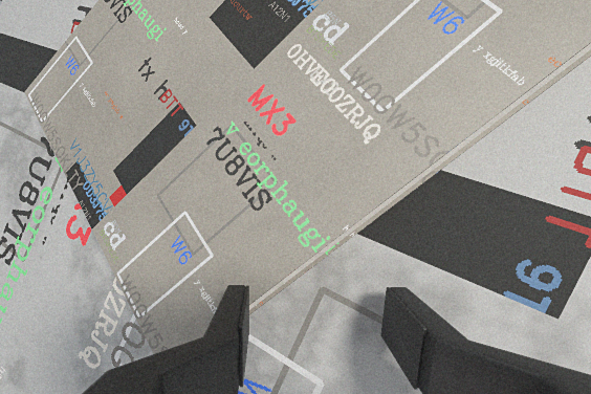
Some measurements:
- the book at pixel (283, 117) left/right from fingers: left 1.1 cm
- offset from gripper axis to the spot at (155, 144): left 6.2 cm / up 5.4 cm
- fingertip-to-spot at (90, 114) lateral offset: left 9.8 cm
- gripper advance to level with the book at pixel (283, 117): 2.2 cm
- vertical aim offset for the book at pixel (283, 117), gripper frame: up 6.2 cm
- sideways offset of the spot at (47, 336) from fingertips: left 13.6 cm
- gripper advance to level with the spot at (90, 114): 6.0 cm
